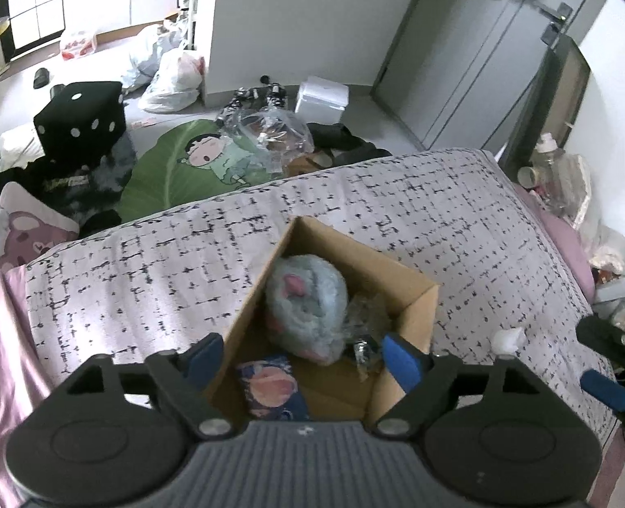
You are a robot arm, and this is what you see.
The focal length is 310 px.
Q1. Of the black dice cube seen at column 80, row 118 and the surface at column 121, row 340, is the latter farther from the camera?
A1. No

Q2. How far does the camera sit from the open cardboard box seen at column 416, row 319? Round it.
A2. Approx. 11 inches

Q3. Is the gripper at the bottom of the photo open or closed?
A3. The gripper is open.

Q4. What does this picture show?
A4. A black gripper with blue fingertips is held over an open cardboard box containing a few items, on a white cloth with black marks, with a cluttered room floor behind it.

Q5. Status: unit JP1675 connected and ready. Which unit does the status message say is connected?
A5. Unit JP1675

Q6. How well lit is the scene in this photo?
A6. The scene is brightly lit, and the main objects are easy to see.

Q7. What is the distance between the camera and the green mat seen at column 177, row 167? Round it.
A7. Approx. 38 inches

